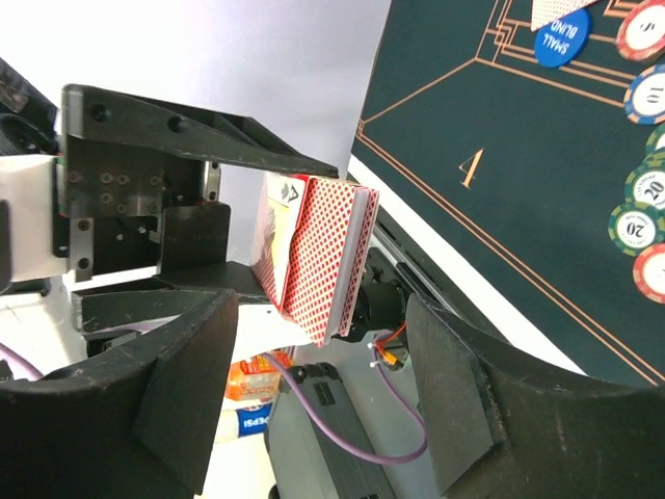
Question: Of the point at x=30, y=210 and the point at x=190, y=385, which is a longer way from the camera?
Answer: the point at x=30, y=210

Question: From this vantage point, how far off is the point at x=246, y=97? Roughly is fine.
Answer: approximately 62cm

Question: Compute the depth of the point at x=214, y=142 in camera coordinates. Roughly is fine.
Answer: approximately 18cm

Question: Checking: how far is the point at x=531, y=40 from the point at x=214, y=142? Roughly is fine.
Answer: approximately 34cm

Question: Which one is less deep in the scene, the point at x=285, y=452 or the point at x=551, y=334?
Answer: the point at x=551, y=334

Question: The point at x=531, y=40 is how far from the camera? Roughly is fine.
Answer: approximately 37cm

